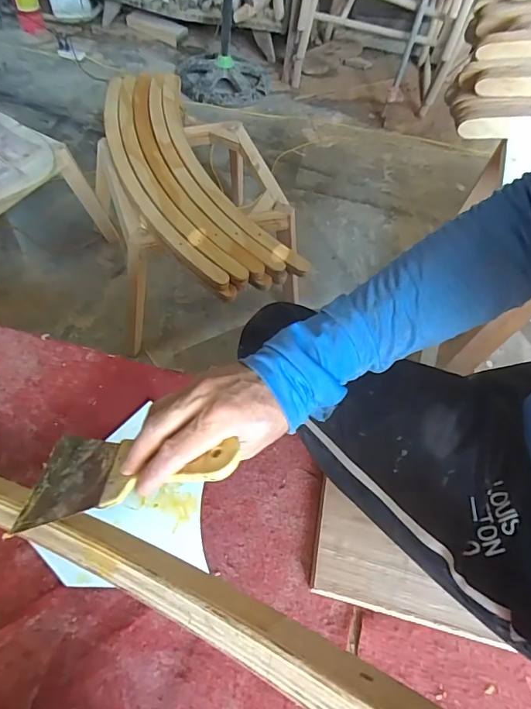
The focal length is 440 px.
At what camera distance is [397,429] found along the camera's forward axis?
0.41 meters

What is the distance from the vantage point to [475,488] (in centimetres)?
37.3

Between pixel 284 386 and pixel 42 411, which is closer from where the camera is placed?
pixel 284 386

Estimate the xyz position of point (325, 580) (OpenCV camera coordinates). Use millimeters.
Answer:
(57, 218, 432)

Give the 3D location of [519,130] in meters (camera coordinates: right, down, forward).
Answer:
(0.436, -0.386, 0.778)

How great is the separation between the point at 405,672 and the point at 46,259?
1.55 metres

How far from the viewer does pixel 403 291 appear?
354 mm

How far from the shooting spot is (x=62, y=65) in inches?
85.79

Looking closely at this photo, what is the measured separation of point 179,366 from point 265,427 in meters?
1.06

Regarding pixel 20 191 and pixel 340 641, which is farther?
pixel 20 191

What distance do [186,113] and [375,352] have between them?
2.07 meters

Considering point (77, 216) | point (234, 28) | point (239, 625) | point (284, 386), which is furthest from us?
point (234, 28)

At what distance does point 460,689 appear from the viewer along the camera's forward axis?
42.3 centimetres

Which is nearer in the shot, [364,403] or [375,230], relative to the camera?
[364,403]

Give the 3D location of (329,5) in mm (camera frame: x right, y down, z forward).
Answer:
(326, -1811, 2264)

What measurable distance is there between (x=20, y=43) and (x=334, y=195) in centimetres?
183.9

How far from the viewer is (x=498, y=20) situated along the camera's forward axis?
2.822ft

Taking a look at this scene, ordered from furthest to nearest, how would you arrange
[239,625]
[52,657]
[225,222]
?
[225,222], [52,657], [239,625]

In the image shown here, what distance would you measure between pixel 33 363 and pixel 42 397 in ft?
0.17

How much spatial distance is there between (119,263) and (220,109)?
1117 millimetres

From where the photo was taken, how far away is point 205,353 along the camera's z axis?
139.6 centimetres

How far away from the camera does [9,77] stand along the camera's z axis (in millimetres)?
2069

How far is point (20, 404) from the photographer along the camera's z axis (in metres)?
0.51
